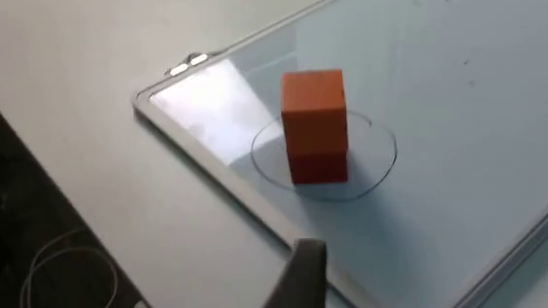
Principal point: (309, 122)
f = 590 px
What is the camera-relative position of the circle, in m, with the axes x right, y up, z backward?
[0.058, -0.029, -0.544]
